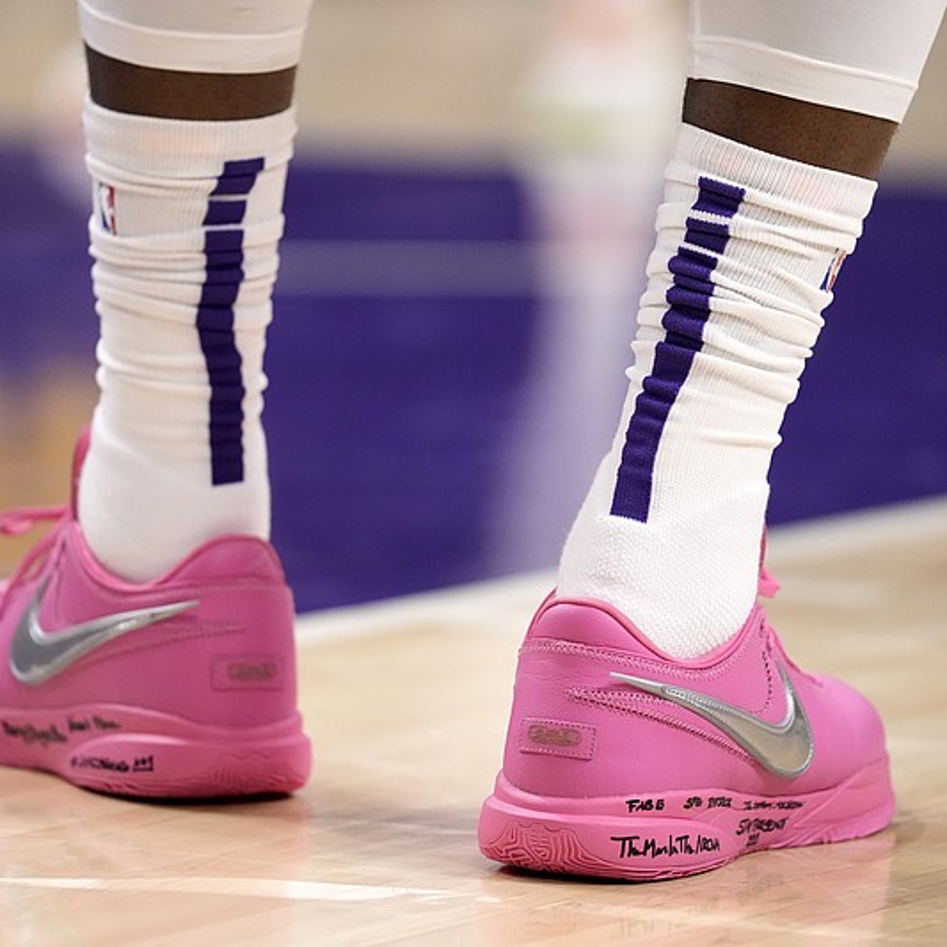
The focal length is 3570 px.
From where the picture was taken, the pink outsole at column 674, row 832 is about 1.49 m away.
From where the picture was taken, the pink sneaker at column 674, row 752 is about 1.49 m away.
From where the picture was taken, the white crew sock at column 713, row 388 is about 1.48 m away.
From where the picture was taken, point column 450, row 770 is about 1.70 m away.
From where the picture was taken, the sock cuff at column 182, row 143 is about 1.61 m away.
